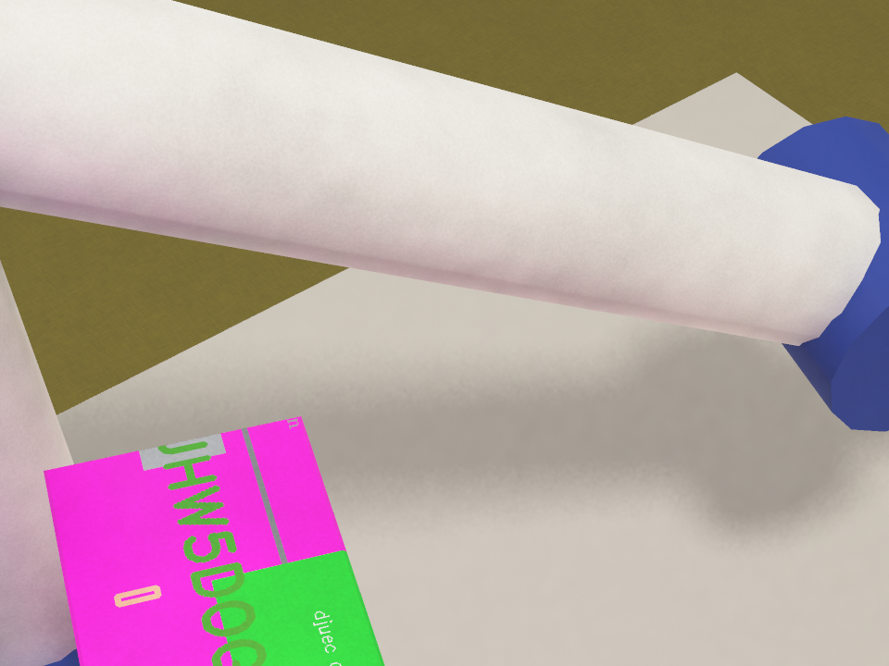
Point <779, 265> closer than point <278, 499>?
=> No
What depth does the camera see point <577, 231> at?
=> 45.9 centimetres
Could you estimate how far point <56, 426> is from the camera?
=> 46.2 centimetres
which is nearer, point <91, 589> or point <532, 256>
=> Point <91, 589>
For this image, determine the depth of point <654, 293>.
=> 49.0 centimetres
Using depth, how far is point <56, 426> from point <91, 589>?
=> 12.0 centimetres
